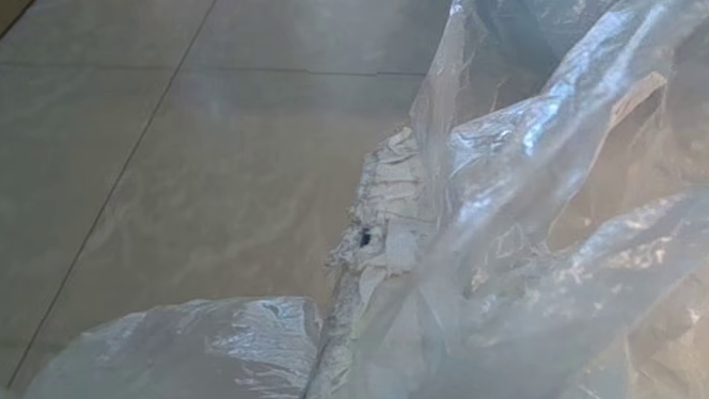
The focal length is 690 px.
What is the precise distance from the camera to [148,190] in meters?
1.078

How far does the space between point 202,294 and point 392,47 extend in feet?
2.130

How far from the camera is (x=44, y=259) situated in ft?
3.247

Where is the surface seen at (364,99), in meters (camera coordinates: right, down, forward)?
(0.017, -0.176, 1.221)

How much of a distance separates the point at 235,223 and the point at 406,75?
17.50 inches

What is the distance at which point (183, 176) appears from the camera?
109.9 cm

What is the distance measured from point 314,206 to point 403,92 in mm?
313

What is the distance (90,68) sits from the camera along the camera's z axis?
132.9 centimetres

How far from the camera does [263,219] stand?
102.4cm

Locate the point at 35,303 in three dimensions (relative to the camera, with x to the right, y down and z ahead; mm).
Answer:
(-423, 138, 933)

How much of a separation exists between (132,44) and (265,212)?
573 millimetres

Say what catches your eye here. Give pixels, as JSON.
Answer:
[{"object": "trash bag", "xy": [579, 212]}]

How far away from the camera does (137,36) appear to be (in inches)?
55.32

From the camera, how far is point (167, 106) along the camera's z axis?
123.2cm

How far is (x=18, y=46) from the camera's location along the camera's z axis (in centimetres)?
139.8
